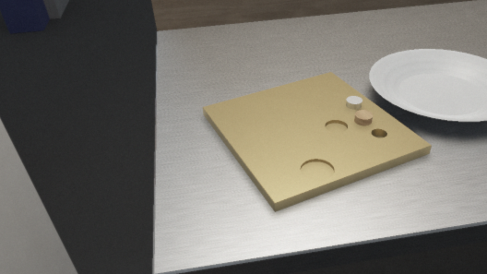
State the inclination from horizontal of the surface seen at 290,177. around 0 degrees
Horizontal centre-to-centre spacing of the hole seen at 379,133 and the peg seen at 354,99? around 65 mm
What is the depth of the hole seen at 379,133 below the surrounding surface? around 9 mm
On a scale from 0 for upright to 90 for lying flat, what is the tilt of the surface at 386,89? around 63 degrees
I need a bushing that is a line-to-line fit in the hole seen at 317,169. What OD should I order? around 35 mm
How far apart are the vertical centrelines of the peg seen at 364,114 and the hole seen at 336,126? around 34 mm
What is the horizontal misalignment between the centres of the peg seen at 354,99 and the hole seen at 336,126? around 53 mm
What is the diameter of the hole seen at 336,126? around 27 mm
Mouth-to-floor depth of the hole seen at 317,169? around 4 mm
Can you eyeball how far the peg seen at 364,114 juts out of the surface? around 9 mm
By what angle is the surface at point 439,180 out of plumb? around 90 degrees
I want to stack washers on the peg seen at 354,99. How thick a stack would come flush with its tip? around 7 mm
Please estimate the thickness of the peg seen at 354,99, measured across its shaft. around 20 mm
